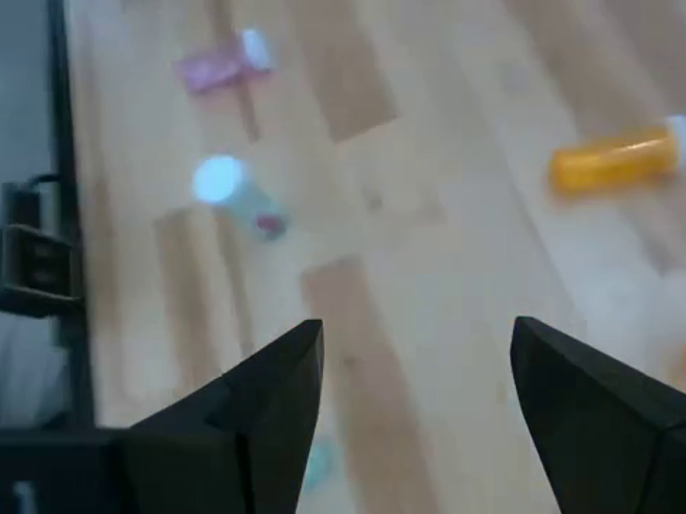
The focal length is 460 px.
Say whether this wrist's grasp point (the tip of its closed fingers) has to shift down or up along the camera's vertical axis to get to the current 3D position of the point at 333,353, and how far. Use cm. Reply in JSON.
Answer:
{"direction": "down", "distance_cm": 3.4}

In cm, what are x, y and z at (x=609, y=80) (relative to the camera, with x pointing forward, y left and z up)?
(25.2, -15.2, 10.1)

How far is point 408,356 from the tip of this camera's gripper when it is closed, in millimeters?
138

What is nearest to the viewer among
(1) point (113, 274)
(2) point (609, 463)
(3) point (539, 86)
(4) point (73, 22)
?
(2) point (609, 463)

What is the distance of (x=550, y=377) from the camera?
0.083 meters

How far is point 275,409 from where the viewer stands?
0.236 ft

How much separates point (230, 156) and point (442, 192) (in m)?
0.146

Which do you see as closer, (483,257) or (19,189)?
(483,257)

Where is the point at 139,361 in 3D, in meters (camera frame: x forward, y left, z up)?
(0.287, 0.123, -0.064)

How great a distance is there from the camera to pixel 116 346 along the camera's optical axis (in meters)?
0.296

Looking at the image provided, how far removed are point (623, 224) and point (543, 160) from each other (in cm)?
5.4

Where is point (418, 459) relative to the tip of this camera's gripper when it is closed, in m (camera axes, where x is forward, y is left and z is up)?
(0.116, -0.019, -0.080)

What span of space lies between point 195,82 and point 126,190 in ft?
0.299

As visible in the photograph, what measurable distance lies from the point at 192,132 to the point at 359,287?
0.566 feet

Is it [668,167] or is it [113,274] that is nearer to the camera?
[668,167]

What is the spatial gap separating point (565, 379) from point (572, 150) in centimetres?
18.9

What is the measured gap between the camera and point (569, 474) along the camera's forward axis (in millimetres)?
77

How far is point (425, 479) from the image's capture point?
0.722ft

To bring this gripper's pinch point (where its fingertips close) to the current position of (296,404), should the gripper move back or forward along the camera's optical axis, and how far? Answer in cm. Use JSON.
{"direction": "back", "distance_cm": 2.5}

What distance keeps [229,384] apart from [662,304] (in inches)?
8.68

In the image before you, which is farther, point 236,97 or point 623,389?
point 236,97

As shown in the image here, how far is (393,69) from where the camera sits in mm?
299

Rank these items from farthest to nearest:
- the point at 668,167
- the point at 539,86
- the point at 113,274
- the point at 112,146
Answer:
the point at 112,146
the point at 113,274
the point at 539,86
the point at 668,167

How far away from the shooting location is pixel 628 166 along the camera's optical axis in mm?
222

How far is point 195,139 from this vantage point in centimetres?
33.0

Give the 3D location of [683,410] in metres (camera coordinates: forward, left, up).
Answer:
(0.059, -0.047, -0.021)

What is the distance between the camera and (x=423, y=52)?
0.296m
